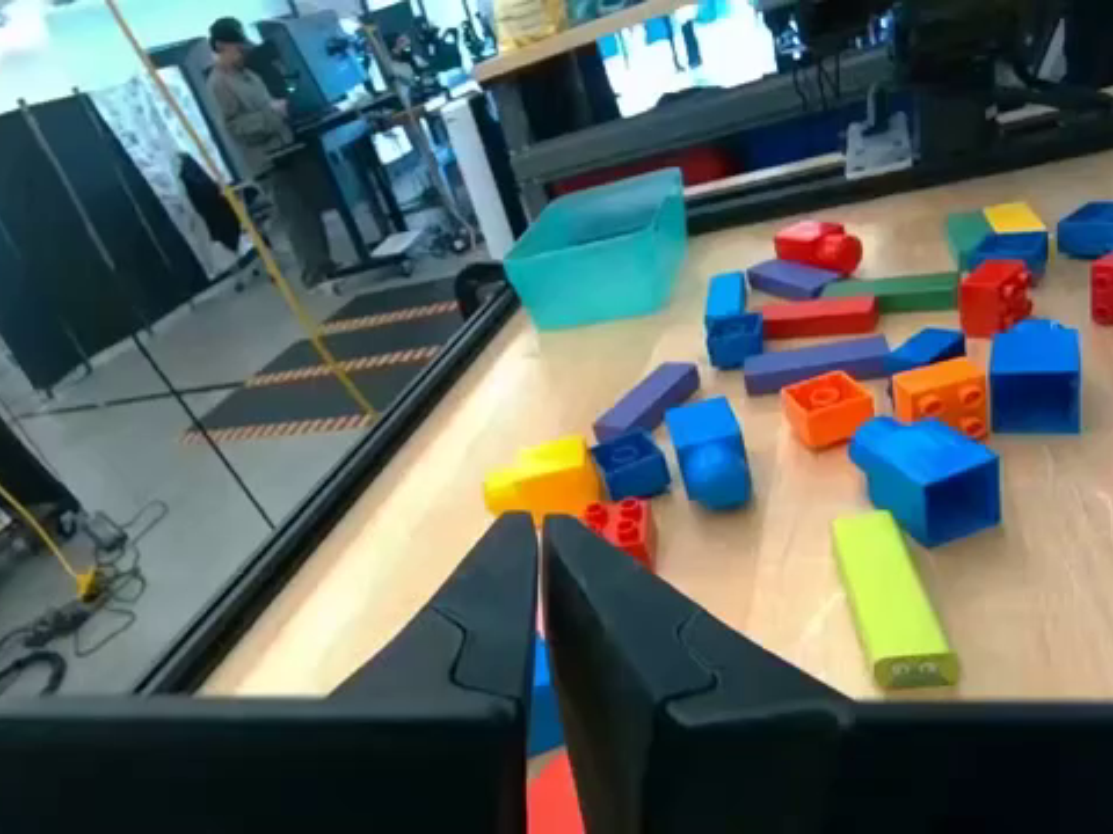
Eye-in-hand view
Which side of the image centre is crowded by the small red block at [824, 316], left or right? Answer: Right
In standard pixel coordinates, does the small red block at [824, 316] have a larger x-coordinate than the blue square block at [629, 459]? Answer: Yes
